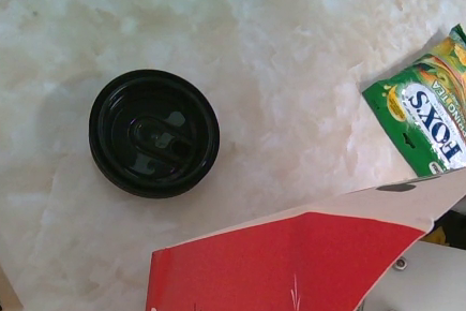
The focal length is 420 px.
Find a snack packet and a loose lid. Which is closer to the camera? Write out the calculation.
Snack packet: pixel (442, 112), depth ≈ 41.9 cm
Loose lid: pixel (153, 133), depth ≈ 31.2 cm
Comparison: 31.2 < 41.9
Answer: loose lid
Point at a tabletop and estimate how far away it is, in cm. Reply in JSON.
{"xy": [281, 58], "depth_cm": 39.4}
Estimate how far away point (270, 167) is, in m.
0.369
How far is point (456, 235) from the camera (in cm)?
20.6
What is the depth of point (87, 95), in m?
0.320
